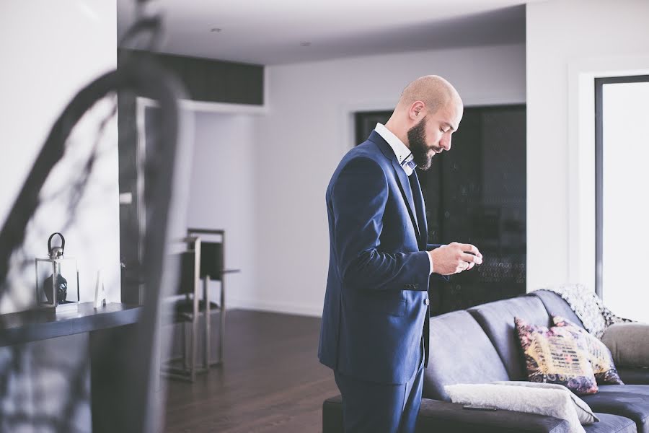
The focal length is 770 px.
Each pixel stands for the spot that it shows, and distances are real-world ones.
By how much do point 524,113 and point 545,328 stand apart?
362 cm

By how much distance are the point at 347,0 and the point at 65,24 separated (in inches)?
96.3

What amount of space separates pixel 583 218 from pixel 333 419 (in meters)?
3.07

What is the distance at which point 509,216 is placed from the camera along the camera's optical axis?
6.95 m

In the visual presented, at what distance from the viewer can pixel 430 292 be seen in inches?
282

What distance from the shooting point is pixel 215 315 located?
841cm

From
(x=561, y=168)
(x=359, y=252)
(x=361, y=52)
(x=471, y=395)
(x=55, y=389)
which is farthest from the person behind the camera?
(x=361, y=52)

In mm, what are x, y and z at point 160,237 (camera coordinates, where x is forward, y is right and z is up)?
(338, -72, -9)

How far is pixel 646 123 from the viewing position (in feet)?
17.0

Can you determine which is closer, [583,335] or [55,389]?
[55,389]

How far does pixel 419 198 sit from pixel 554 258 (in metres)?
3.38

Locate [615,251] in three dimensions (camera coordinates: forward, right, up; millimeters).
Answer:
(5285, 2000, -240)

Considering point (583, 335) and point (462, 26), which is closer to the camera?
point (583, 335)

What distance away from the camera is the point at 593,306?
429 centimetres

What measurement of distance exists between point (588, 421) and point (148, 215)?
107 inches

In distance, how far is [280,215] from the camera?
27.3ft

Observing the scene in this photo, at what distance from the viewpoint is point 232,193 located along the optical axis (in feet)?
28.3

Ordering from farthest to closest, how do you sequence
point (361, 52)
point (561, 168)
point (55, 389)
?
point (361, 52), point (561, 168), point (55, 389)

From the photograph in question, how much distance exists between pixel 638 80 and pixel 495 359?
2.75 m

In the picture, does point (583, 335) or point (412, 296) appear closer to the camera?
point (412, 296)

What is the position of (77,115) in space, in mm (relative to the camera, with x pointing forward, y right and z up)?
(422, -136, 56)

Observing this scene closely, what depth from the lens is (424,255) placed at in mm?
1873

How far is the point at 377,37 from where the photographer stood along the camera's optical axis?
650cm
